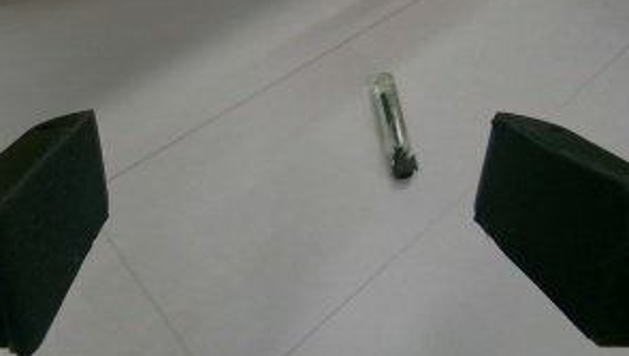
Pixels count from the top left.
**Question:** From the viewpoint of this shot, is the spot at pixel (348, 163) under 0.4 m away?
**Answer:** Yes.

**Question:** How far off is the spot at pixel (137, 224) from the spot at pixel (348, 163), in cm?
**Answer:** 9.1 cm.

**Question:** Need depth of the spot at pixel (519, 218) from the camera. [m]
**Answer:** 0.092 m.

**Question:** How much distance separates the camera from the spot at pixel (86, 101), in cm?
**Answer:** 18.6 cm.

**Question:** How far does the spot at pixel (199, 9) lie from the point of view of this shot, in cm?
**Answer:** 22.3 cm.

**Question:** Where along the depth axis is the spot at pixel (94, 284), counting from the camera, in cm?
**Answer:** 15.3 cm.

